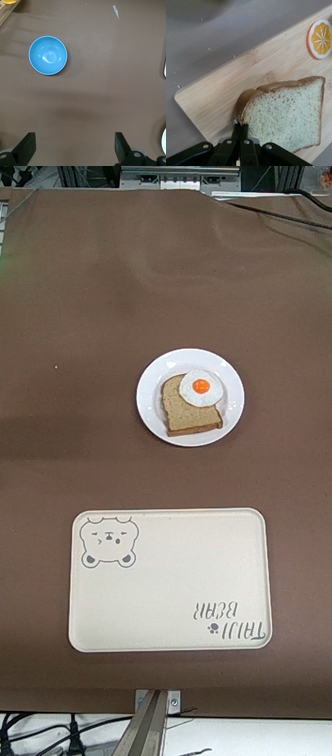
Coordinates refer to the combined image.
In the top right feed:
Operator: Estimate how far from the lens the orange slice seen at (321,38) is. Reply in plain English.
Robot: From the look of it, the orange slice seen at (321,38) is 7.9 inches from the camera.
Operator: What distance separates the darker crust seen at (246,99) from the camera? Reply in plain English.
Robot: The distance from the camera to the darker crust seen at (246,99) is 6.2 inches.
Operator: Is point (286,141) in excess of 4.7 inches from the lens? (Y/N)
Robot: Y
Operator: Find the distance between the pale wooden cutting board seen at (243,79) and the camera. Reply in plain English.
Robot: Along the camera's viewing axis, the pale wooden cutting board seen at (243,79) is 6.5 inches out.
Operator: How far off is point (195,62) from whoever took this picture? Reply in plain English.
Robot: The distance between the lens and point (195,62) is 6.1 inches.
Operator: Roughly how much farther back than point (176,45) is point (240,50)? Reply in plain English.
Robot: In this image, point (240,50) is behind point (176,45) by roughly 1.1 inches.
